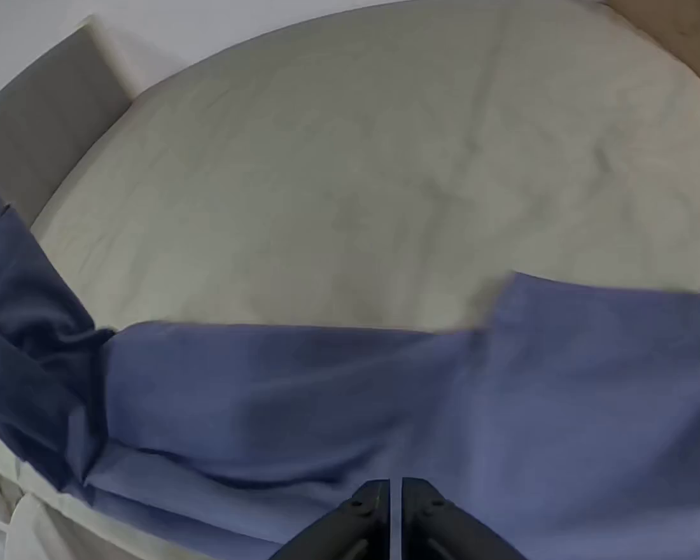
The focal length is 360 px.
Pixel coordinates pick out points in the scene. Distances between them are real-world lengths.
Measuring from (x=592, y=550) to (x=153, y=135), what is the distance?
32.71 inches

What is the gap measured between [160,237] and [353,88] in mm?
305

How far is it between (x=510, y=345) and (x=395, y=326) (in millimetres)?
71

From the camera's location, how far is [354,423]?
0.184 metres

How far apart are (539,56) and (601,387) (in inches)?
19.02

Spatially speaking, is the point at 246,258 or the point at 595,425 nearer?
the point at 595,425

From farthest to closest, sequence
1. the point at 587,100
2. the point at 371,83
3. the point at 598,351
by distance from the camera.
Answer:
the point at 371,83 → the point at 587,100 → the point at 598,351

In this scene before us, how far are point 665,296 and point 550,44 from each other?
0.488 meters

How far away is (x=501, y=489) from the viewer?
141 millimetres

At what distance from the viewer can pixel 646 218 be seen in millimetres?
215

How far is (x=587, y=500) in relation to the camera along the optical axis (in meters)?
0.126

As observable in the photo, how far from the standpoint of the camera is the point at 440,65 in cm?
44.0

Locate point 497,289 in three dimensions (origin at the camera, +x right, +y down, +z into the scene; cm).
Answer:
(9.3, 0.4, 21.7)

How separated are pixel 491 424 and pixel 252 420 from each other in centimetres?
13.6

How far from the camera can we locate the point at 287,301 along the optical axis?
260 mm

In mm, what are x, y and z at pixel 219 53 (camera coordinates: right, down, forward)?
(-409, -702, 945)

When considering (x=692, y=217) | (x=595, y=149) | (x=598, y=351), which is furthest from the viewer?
(x=595, y=149)

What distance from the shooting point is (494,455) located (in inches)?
5.95

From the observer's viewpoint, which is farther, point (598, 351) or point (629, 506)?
point (598, 351)

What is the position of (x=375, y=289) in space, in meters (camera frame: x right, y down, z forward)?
(0.017, 0.006, 0.243)

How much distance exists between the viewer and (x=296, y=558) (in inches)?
2.34

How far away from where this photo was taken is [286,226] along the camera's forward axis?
311 millimetres

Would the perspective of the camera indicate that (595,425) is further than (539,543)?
Yes
